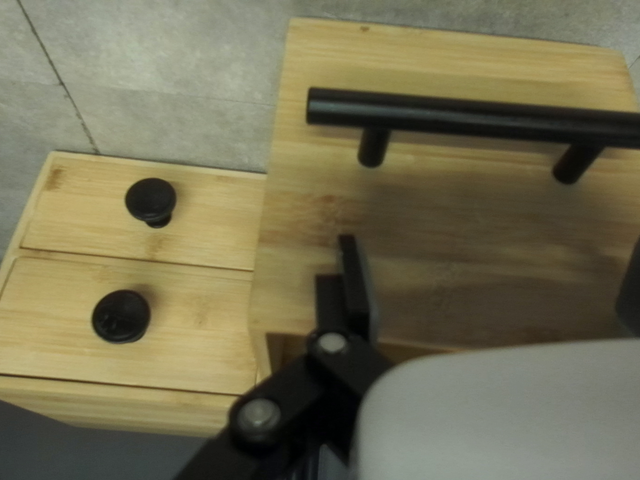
Assess if the spot at column 350, row 337 is at a larger distance from the camera than the black bar handle at column 493, row 118. -> no
Is the spot at column 79, row 362 nearer to the camera than the spot at column 277, row 418, or the other way round? -> the spot at column 277, row 418
Could you estimate how far the spot at column 604, row 420 is from the camera? [millimeters] -> around 69 mm
What's the depth of the spot at column 250, row 79 in this frame? [millimeters] -> around 270 mm
